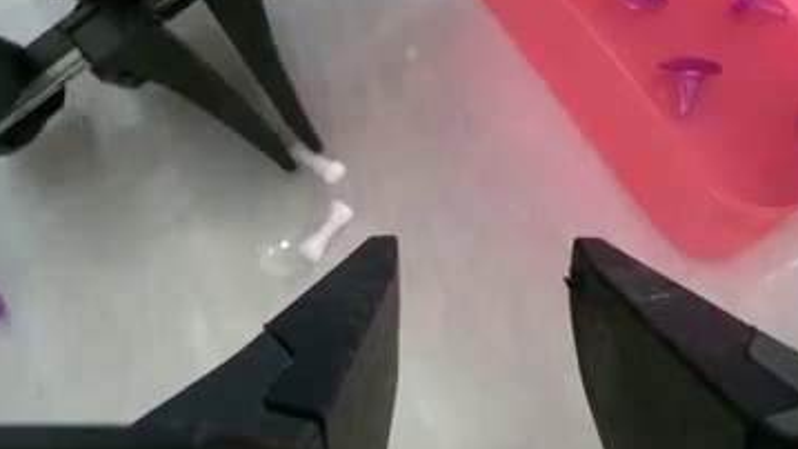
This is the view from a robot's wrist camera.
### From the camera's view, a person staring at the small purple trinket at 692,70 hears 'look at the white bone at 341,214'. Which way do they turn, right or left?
left

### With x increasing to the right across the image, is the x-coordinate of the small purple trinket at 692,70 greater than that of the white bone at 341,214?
yes

